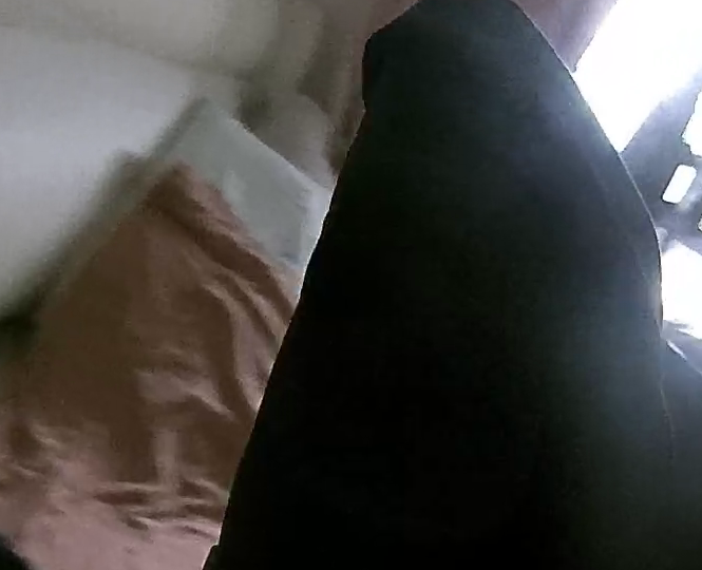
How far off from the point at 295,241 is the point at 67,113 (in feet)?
1.546

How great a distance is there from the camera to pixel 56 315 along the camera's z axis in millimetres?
753

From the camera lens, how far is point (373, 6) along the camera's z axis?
1.519 metres

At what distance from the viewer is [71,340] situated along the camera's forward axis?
28.91 inches

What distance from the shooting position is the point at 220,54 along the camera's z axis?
1198 mm

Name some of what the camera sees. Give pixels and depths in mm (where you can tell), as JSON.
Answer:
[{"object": "black garment", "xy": [465, 317]}, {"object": "brown bedsheet", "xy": [148, 380], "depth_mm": 731}]

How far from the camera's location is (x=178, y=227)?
896 millimetres

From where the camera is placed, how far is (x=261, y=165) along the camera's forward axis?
113.0 cm

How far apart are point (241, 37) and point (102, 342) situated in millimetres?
776

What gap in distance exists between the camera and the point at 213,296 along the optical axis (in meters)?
0.854

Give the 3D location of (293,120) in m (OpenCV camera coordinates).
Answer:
(-0.128, -0.379, 1.451)

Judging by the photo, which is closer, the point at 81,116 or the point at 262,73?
the point at 81,116

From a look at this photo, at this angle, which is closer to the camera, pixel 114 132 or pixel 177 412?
pixel 177 412

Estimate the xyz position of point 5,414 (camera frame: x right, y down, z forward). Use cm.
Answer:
(-38.0, 13.1, 63.0)

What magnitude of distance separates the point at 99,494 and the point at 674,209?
83.34 inches

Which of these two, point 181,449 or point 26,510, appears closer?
point 26,510

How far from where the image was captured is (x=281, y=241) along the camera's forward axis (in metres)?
1.083

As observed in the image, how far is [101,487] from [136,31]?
25.18 inches
